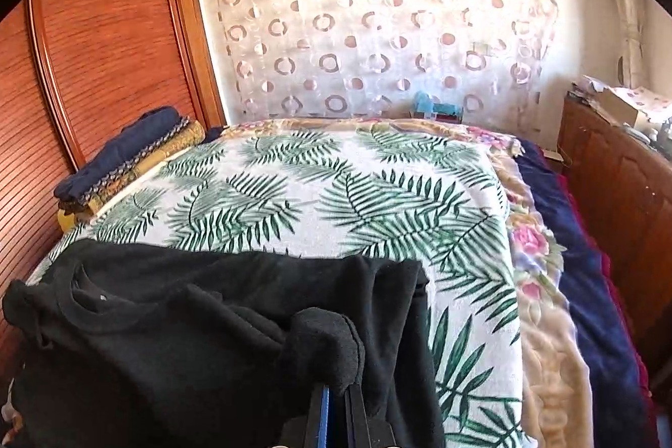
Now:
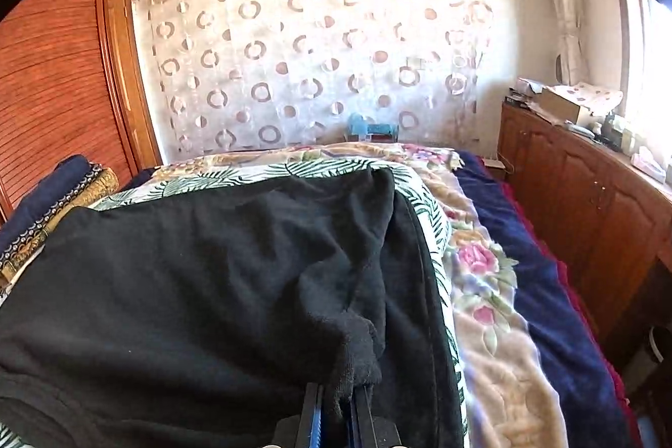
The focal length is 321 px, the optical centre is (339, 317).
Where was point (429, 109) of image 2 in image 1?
[493, 95]
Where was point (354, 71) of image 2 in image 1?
[421, 50]
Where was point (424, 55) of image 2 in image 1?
[490, 42]
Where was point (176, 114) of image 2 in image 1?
[243, 78]
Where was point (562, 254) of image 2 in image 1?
[607, 248]
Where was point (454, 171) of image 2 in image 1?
[515, 157]
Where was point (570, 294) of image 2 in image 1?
[609, 284]
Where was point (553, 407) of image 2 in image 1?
[583, 379]
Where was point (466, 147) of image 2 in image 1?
[527, 136]
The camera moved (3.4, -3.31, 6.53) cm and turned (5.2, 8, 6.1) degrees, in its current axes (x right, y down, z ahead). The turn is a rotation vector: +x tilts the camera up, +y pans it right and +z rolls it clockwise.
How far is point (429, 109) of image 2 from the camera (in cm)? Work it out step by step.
Match in image 1: (493, 95)
Lens distortion: too large to triangulate
Estimated depth ~ 153.2 cm
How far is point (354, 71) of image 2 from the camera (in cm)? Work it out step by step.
Match in image 1: (421, 50)
Lens distortion: too large to triangulate
Estimated depth ~ 144.3 cm
